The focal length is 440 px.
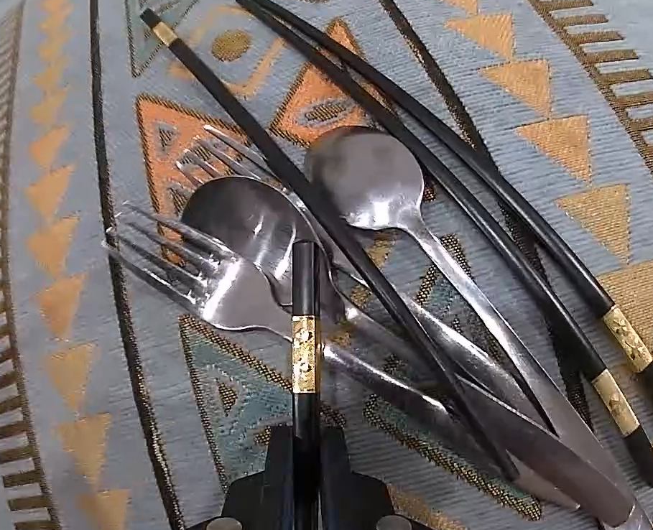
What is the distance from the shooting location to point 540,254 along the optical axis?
121mm

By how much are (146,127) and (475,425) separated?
0.159 meters

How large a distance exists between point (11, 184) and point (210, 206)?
0.118 metres

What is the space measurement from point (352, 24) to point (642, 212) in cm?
12.5

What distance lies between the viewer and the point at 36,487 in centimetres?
13.2

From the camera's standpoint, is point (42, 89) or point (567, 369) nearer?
point (567, 369)

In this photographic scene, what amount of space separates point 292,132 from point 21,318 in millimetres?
132

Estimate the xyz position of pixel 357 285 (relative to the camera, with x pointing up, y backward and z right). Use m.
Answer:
(-0.006, -0.131, 0.009)

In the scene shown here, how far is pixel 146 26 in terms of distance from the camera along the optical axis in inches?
7.21

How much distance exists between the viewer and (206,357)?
0.437 ft

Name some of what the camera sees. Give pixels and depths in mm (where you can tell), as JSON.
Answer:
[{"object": "black chopstick", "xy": [304, 322], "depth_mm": 112}, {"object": "table", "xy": [652, 34]}]

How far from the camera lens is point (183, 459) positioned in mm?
125

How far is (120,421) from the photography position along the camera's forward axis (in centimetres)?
13.2

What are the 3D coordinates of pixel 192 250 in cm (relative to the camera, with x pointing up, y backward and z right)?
(0.6, -14.3, -4.4)

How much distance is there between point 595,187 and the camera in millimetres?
124

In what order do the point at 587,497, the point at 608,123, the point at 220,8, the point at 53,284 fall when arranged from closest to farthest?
the point at 587,497
the point at 608,123
the point at 53,284
the point at 220,8

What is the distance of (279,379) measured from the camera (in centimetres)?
12.8

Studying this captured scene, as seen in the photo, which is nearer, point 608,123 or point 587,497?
point 587,497
